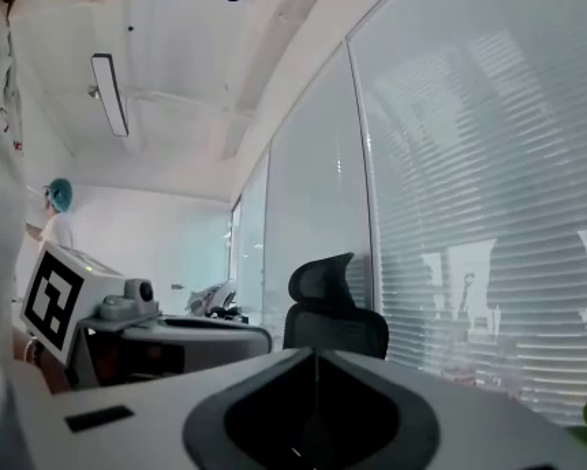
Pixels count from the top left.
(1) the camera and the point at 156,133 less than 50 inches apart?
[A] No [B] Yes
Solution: A
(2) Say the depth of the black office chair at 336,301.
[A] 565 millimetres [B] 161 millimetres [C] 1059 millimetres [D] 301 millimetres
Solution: A
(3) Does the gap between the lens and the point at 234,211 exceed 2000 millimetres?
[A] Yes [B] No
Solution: A
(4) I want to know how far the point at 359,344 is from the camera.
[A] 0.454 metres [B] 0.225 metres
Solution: A
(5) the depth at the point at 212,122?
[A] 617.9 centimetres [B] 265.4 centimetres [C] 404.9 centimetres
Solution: B
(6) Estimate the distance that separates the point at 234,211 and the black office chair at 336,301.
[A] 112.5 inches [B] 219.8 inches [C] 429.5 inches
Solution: A
